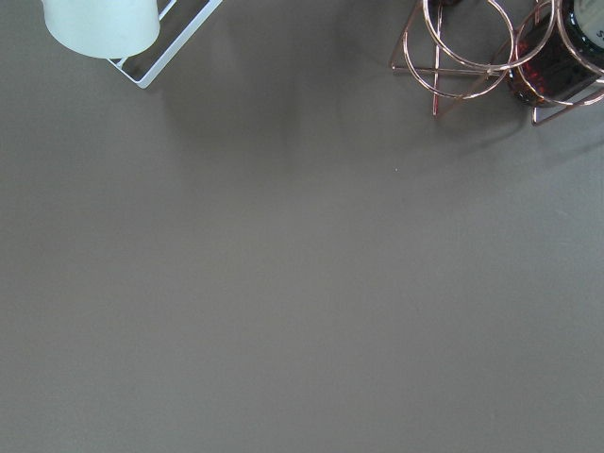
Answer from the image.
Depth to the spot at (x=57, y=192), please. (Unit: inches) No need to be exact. 16 inches
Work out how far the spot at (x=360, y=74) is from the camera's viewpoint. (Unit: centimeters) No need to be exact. 40 centimeters
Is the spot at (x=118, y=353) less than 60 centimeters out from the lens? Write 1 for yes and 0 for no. 1
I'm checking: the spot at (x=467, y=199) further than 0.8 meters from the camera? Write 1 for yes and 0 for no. 0
